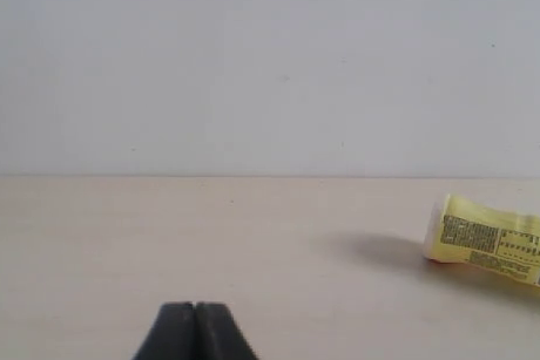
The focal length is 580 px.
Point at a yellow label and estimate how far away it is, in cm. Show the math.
Pixel: (526, 249)
Endpoints: (496, 272), (511, 213)
Apparent size = sqrt((511 - 496)**2 + (272 - 213)**2) = 61 px
Actual size ~ 5.5 cm
Distance = focal length * actual size / apparent size = 580 * 5.5 / 61 = 52.3 cm
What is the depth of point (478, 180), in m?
0.73
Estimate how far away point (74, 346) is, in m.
0.43
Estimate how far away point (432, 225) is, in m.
0.54
